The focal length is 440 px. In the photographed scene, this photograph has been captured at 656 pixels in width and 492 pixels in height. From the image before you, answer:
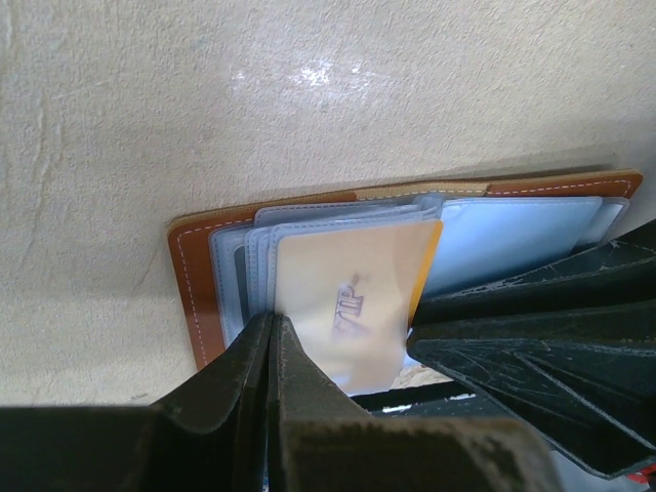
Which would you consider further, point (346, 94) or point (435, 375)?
point (435, 375)

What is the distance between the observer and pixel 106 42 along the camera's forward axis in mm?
88

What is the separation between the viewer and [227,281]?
0.134m

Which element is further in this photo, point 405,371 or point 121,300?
point 405,371

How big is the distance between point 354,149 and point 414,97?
0.021m

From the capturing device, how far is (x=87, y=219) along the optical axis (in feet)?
0.373

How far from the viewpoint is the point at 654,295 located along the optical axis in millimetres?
145

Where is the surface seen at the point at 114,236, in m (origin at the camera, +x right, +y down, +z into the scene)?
(-0.060, -0.003, 0.120)

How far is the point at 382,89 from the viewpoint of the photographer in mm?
117

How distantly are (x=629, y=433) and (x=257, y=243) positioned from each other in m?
0.133

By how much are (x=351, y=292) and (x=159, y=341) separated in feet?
0.235

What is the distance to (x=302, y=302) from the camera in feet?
0.479

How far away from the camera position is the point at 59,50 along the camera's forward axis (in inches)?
3.39

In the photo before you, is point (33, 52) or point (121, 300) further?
point (121, 300)

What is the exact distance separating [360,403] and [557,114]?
0.546ft

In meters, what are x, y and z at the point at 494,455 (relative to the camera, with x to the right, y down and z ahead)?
(0.012, 0.015, 0.032)

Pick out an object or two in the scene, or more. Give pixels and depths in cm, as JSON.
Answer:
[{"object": "cream credit card", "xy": [345, 297], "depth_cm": 15.1}]

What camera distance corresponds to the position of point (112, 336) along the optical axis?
14.6cm
